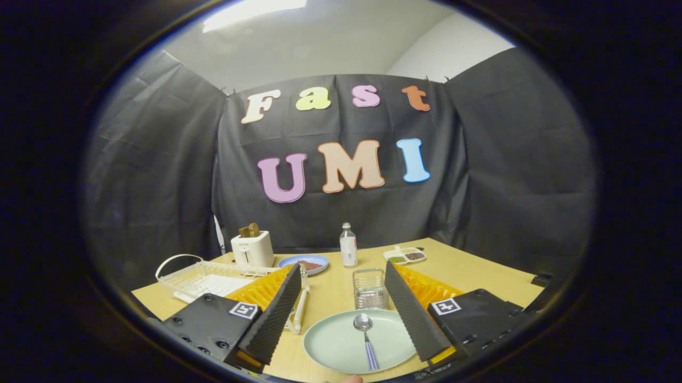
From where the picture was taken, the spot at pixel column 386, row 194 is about 103.0 centimetres away.
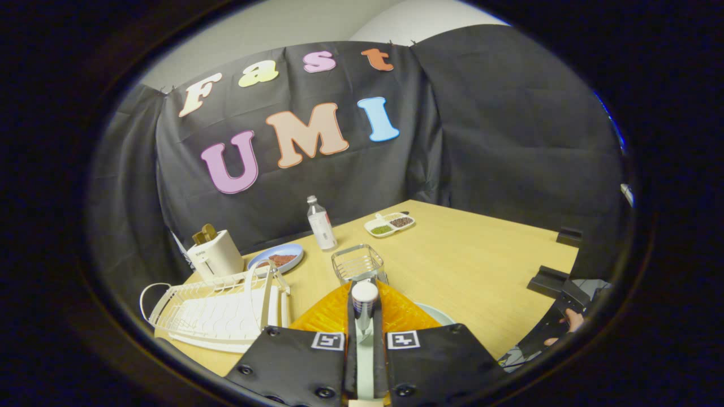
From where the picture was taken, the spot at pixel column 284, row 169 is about 82.8 centimetres away.
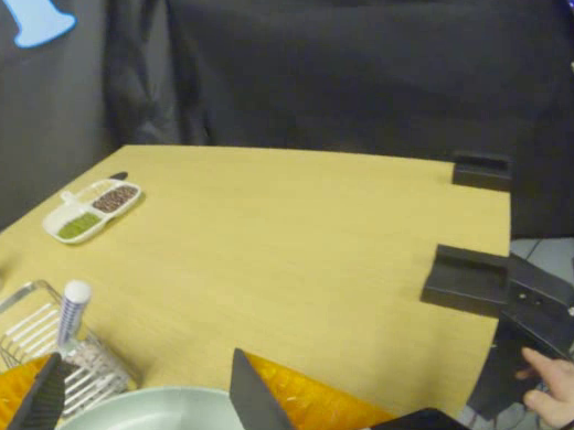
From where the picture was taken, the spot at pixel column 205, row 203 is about 51.0 centimetres away.
